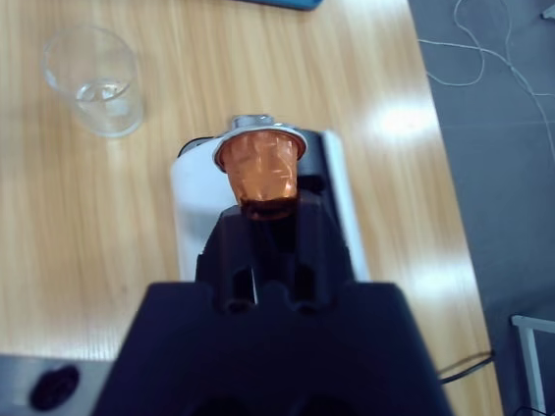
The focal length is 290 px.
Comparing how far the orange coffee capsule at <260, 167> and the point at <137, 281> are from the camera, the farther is the point at <137, 281>.
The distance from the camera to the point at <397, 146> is 17.4 in.
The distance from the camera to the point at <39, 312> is 10.7 in.
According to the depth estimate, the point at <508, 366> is 55.3 in from the camera.
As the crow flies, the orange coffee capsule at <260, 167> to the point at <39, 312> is 11.8 in.
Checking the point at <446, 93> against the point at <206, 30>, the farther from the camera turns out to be the point at <446, 93>.
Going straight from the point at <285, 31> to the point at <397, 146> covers 9.0 in.
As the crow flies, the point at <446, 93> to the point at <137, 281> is 69.1 in.
